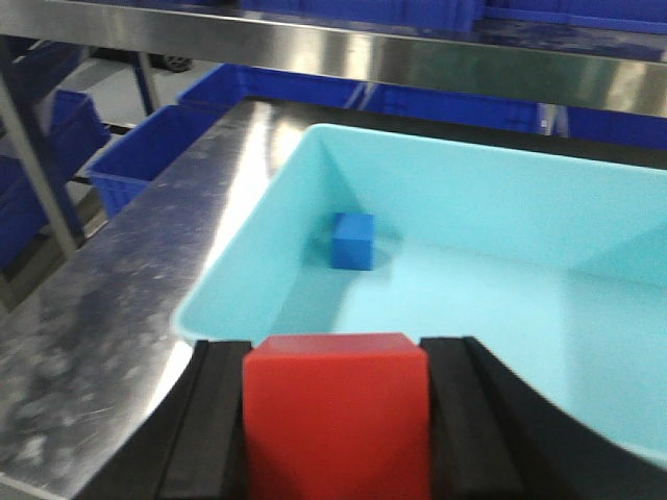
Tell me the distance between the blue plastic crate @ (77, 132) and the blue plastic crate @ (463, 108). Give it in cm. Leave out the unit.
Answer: 107.8
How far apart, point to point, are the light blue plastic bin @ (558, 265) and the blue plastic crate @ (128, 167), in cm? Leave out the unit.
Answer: 93.4
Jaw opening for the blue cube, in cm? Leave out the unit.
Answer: 3.2
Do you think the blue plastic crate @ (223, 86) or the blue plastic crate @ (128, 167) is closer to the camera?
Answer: blue plastic crate @ (128, 167)
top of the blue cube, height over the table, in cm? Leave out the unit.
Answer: 4.4
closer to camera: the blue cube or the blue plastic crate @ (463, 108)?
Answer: blue cube
